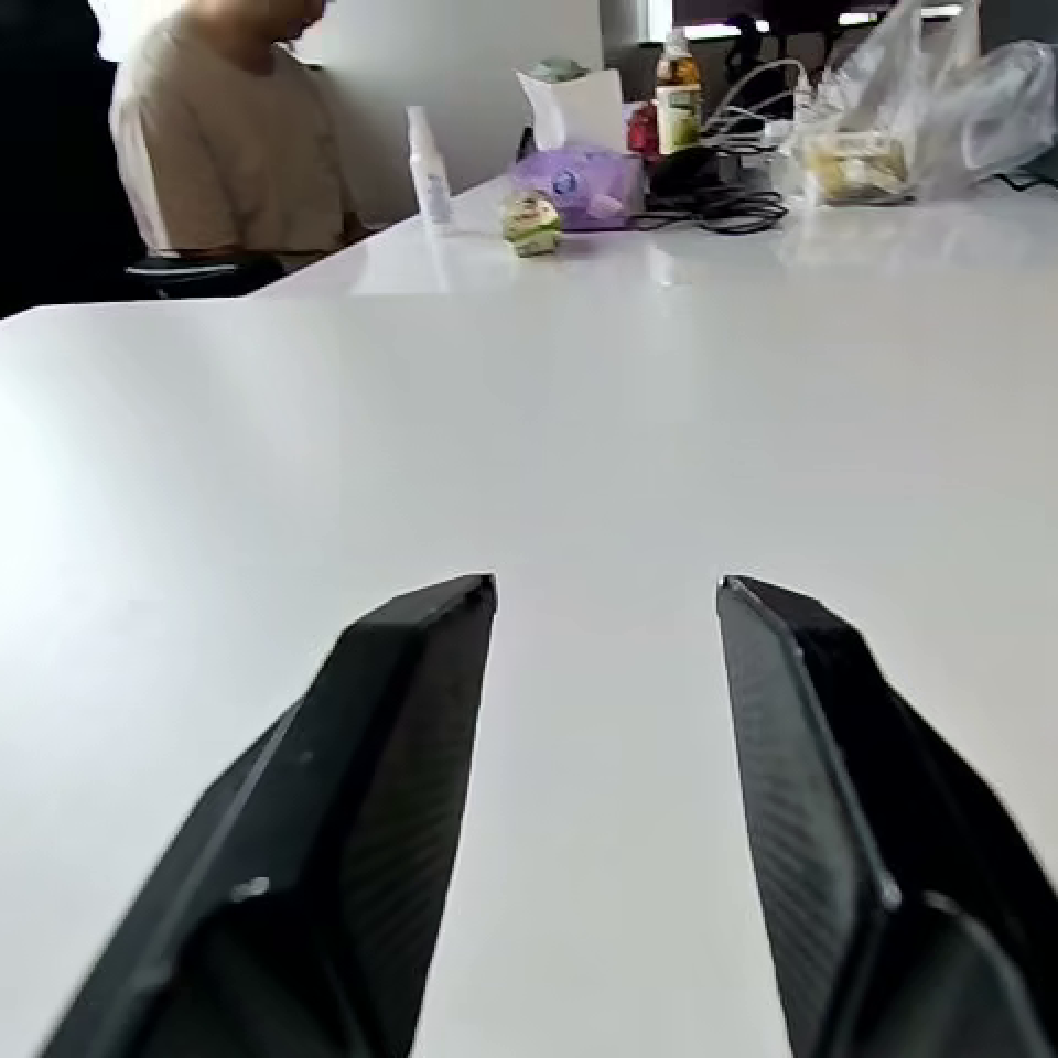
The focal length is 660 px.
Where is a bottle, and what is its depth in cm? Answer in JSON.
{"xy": [677, 71], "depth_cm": 86.1}
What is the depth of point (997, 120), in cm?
67.4
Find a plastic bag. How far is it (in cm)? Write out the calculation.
Location: (913, 120)
Edges: (799, 101), (1054, 101)
Span in the image = 1054 - 799 = 255 px
Real span: about 24.7 cm
Distance from the camera = focal length * real span / span in the image = 660 * 24.7 / 255 = 63.9 cm
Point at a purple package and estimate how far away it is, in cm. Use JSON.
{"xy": [594, 188], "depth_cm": 67.0}
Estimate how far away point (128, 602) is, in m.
0.22
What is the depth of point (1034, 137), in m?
0.67
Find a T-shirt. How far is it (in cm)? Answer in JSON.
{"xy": [228, 148], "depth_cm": 97.2}
